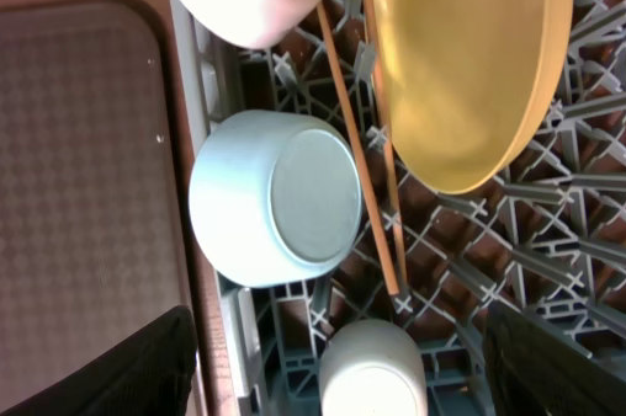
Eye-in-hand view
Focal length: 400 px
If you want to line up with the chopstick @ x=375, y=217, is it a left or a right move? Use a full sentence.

For alignment with the chopstick @ x=375, y=217, the direction of travel is right.

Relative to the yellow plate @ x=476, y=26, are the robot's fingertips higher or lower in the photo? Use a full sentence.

In the photo, the robot's fingertips appear lower than the yellow plate @ x=476, y=26.

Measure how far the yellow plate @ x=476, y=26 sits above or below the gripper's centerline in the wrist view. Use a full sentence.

Relative to where the jaws point in the wrist view, the yellow plate @ x=476, y=26 is 6.4 centimeters up.

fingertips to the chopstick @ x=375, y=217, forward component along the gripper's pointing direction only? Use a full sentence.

The approach-axis offset between the TCP and the chopstick @ x=375, y=217 is 15.3 centimeters.

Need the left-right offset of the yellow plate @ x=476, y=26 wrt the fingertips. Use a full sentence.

Relative to the jaws, the side-to-side position of the yellow plate @ x=476, y=26 is 7.5 centimeters to the right.

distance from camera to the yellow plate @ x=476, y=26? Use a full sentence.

In this image, the depth of the yellow plate @ x=476, y=26 is roughly 20.7 centimeters.

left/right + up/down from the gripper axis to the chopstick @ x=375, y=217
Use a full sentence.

The gripper should go 2.7 centimeters to the right and 4.9 centimeters down.

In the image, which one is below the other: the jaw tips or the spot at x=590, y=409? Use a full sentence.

In the image, the spot at x=590, y=409 is below the jaw tips.

